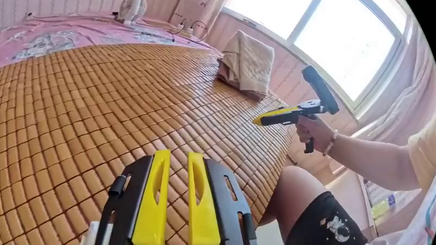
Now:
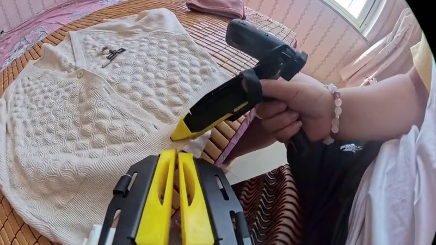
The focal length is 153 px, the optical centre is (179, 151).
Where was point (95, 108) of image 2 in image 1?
hidden
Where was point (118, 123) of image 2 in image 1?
hidden
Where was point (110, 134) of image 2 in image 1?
hidden
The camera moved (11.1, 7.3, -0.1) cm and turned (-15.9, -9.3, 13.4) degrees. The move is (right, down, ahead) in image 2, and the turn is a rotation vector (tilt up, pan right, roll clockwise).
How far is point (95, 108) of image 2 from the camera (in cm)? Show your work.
Match in image 1: hidden, so can't triangulate
Estimated depth: about 22.0 cm
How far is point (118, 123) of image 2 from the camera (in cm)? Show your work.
Match in image 1: hidden, so can't triangulate
Estimated depth: about 21.3 cm
